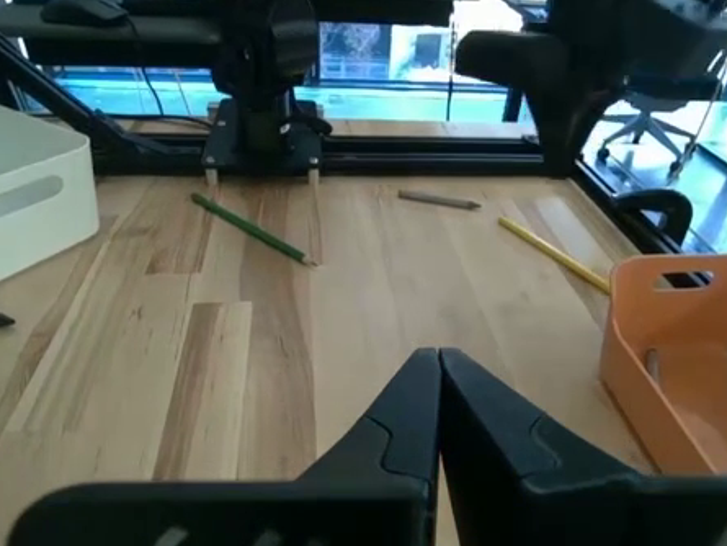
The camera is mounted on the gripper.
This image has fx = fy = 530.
> Along the camera's viewing axis, how much farther is the surface at (322, 219) than the surface at (280, 337)? Roughly is fine. Don't use digits.
Fourteen centimetres.
> Please give distance of the surface at (280, 337) from the surface at (381, 126). Roughly is fine. Don't use digits.
Forty-three centimetres.
> Ranking the surface at (190, 156) and the surface at (211, 232) by distance from the camera, which comes out farther?
The surface at (190, 156).
> For this photo, is the surface at (182, 468) or the surface at (381, 126) closer to the camera?
The surface at (182, 468).
> camera to the surface at (446, 365) distance pls
Roughly is fine. Don't use digits.
Nine centimetres.
